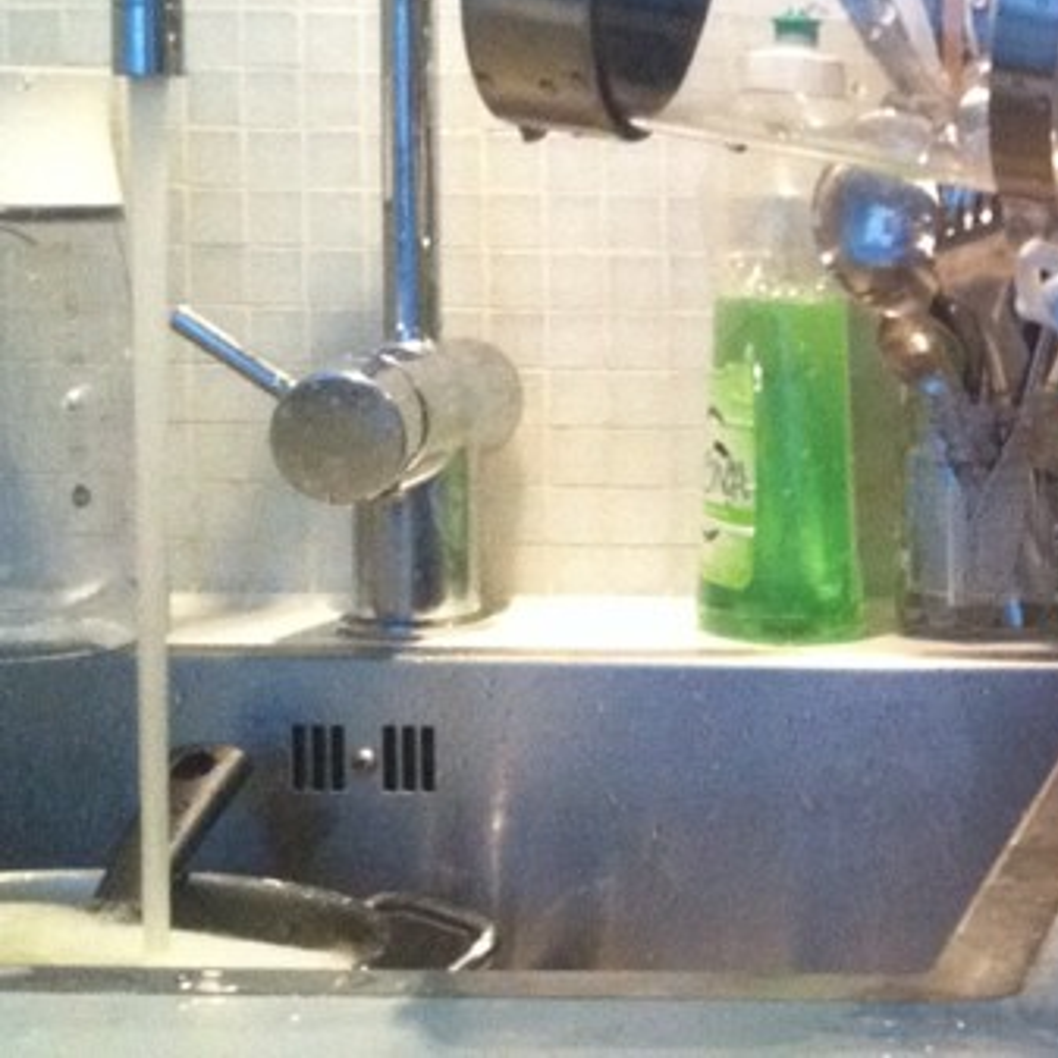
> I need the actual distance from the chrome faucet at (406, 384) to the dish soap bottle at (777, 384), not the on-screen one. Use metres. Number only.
0.14
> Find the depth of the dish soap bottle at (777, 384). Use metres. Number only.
1.38
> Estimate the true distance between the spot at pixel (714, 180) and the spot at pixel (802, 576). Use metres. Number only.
0.16
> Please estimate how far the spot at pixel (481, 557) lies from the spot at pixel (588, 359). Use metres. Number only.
0.09
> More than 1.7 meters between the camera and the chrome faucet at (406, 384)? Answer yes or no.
no
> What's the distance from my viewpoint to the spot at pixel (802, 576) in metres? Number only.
1.38
